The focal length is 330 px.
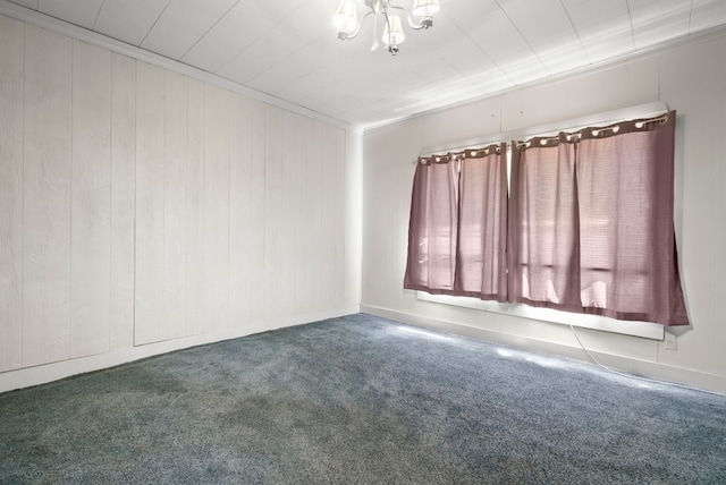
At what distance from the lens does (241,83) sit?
3.21 metres

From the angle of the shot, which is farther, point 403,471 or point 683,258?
point 683,258

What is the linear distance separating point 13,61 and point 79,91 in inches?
13.4

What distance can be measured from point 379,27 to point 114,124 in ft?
6.93

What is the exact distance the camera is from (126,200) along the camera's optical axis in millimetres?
2600

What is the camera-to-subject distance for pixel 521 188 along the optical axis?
3.06 metres

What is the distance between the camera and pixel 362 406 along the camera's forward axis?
77.0 inches

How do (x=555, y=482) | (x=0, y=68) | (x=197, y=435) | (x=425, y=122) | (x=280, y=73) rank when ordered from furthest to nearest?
(x=425, y=122) > (x=280, y=73) > (x=0, y=68) > (x=197, y=435) > (x=555, y=482)

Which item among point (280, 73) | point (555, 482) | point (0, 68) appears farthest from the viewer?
point (280, 73)

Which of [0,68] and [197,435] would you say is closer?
[197,435]

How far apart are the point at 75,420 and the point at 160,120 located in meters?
2.21

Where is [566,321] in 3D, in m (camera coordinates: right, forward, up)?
(1.74, 2.83, -0.67)

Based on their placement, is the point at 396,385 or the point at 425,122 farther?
the point at 425,122

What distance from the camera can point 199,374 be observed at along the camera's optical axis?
2383mm

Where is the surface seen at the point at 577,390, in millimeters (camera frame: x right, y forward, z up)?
(1442, 2229, -993)

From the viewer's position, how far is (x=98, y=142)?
8.08ft

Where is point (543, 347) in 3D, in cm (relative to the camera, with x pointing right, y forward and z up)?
(162, 297, -94)

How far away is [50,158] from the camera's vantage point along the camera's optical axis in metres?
2.28

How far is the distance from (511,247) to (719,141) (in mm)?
1527

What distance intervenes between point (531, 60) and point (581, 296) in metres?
1.98

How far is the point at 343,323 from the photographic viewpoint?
12.8ft

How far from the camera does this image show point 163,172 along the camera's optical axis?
2791mm

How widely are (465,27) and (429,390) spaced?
2481 mm
